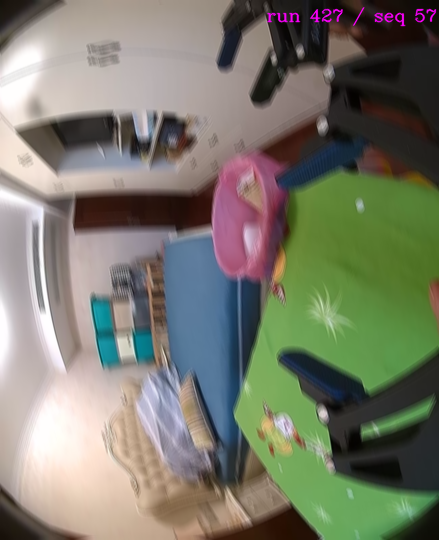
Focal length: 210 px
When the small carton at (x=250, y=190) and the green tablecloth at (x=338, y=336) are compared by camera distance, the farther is the small carton.
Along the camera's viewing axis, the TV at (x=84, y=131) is 115.7 cm out.
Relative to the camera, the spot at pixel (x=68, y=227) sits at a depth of 310.1 cm.
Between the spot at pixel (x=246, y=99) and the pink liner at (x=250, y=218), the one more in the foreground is the pink liner at (x=250, y=218).
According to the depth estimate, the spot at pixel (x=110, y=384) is 246.0 cm from the camera.
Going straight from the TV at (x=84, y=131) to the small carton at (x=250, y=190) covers 174.2 cm.
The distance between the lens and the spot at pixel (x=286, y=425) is 27.8 cm.
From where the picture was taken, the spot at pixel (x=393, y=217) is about 14.4 cm away.
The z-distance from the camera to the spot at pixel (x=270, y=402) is 32.5 cm.
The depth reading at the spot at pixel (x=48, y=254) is 249.2 cm.
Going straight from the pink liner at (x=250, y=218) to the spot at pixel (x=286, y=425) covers 46.7 cm.
